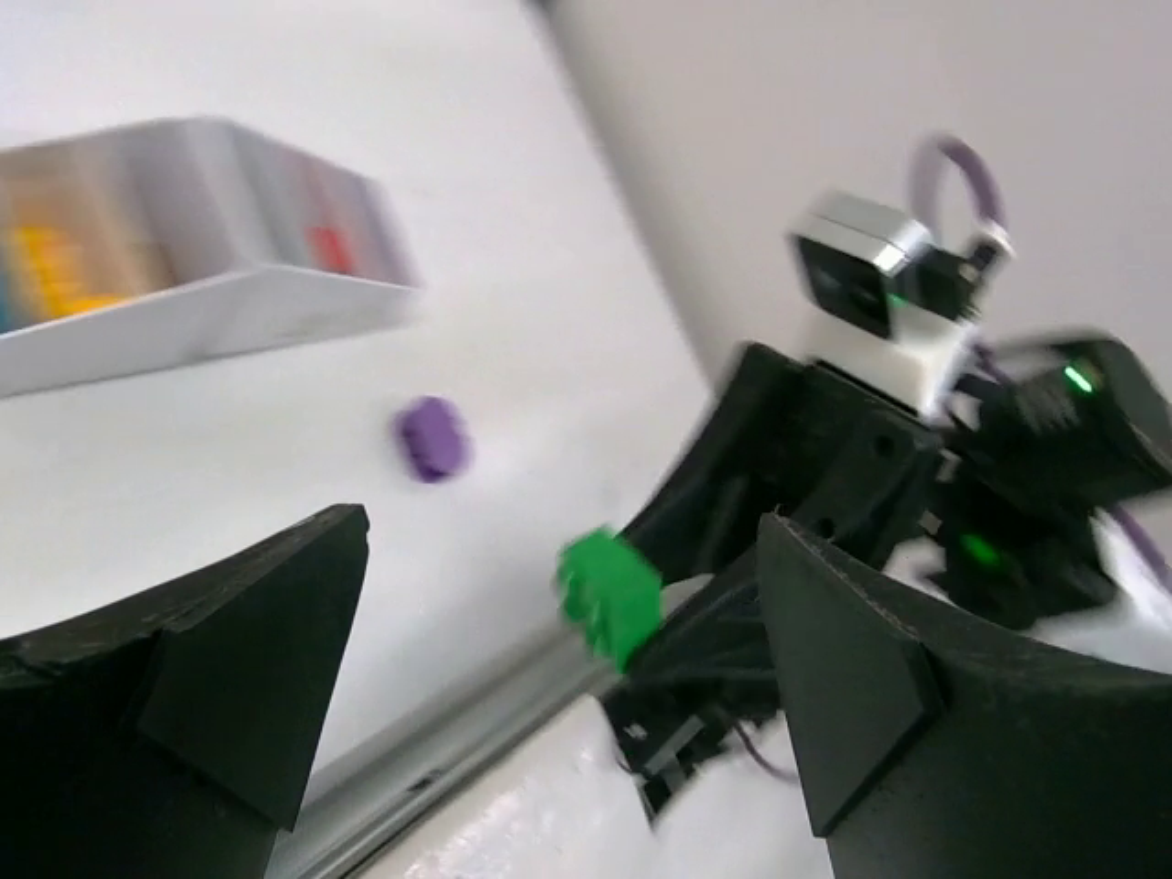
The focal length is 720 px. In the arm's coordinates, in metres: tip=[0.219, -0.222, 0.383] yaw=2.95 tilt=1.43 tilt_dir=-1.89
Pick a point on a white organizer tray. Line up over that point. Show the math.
White organizer tray: pixel (242, 301)
Spot straight below the gripper: (142, 712)
Error right in the image ≈ -0.027 m, after correcting for the viewing angle (in raw pixels, the point is right of the landing spot)
Error up in the image ≈ 0.215 m
Image right, in the arm's axes = (cos(yaw), sin(yaw)) = (cos(2.95), sin(2.95)) = (-0.982, 0.190)
Image up, in the arm's axes = (-sin(yaw), cos(yaw)) = (-0.190, -0.982)
Move = error right · image right + error up · image up = -0.027 · (-0.982, 0.190) + 0.215 · (-0.190, -0.982) = (-0.014, -0.216) m
Target = tip + move = (0.219, -0.222) + (-0.014, -0.216) = (0.205, -0.438) m
Distance to move = √((-0.014)² + (-0.216)²) = 0.216 m
Already lined up (within 0.02 m)? 0.216 ≥ 0.02, so no
